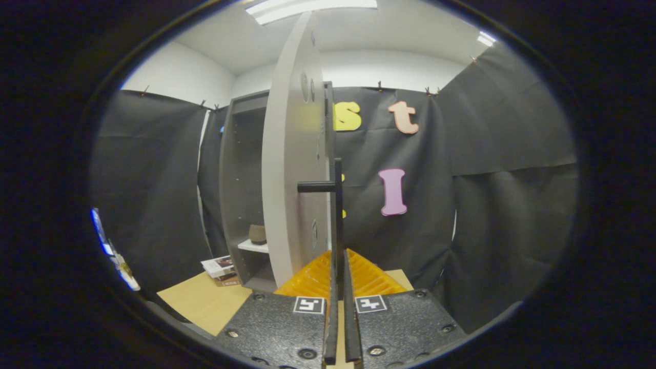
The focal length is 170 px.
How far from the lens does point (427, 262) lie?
1.316 ft

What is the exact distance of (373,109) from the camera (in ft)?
1.357

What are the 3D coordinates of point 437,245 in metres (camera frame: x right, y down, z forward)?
(0.307, 0.181, 0.398)

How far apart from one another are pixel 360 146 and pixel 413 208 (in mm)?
235

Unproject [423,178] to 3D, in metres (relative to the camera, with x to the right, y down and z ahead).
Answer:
(0.242, -0.040, 0.401)

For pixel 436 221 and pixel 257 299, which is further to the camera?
pixel 436 221

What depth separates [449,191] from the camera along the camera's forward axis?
15.32 inches

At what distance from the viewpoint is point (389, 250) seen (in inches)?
16.41

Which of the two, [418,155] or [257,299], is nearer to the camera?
[257,299]

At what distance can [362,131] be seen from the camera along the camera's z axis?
0.417 meters

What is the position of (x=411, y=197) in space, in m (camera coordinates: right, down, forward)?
(0.207, 0.019, 0.407)

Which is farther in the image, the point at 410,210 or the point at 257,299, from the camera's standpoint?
the point at 410,210

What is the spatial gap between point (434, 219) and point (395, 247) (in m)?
0.144

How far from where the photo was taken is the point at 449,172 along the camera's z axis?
0.389 meters

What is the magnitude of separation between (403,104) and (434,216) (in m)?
0.380

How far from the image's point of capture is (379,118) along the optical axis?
1.355 ft

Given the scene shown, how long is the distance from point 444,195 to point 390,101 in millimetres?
346

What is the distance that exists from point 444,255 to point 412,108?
51.7 centimetres

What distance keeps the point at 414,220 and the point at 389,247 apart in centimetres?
10.8

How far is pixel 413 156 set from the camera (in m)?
0.403

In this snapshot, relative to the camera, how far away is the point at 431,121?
0.391 metres
